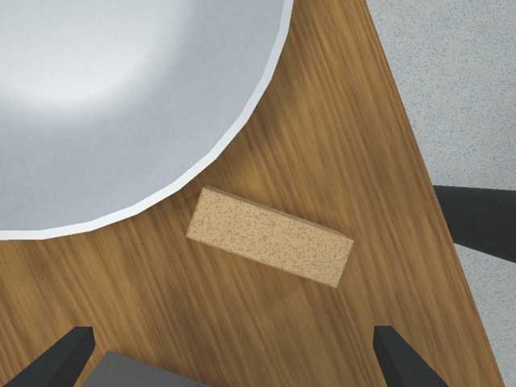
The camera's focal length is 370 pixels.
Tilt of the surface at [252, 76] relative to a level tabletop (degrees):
57°
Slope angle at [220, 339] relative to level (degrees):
0°
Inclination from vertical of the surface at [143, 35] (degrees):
90°
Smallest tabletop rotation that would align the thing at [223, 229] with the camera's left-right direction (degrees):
20°
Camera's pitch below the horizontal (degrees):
86°
